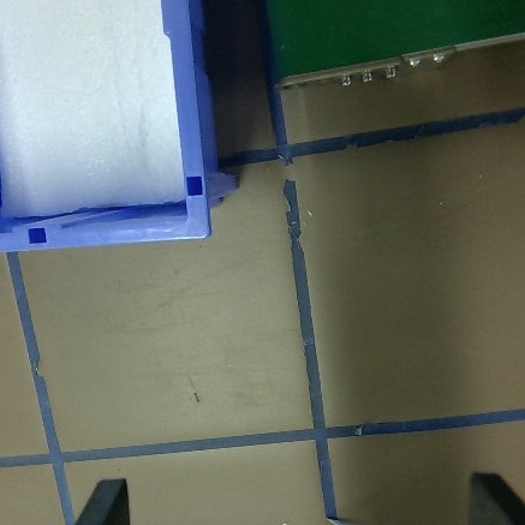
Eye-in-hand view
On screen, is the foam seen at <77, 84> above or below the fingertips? above
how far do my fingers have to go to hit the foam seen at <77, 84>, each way left: 13.9 centimeters, up: 17.7 centimeters, forward: 26.0 centimeters
